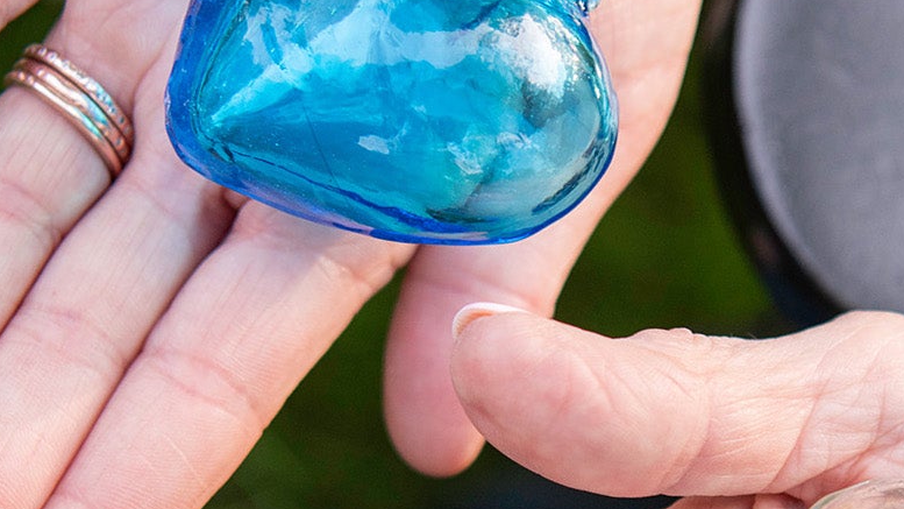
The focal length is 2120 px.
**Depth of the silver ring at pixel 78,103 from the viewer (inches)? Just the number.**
11.9

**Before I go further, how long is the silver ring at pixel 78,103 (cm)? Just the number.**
2.1

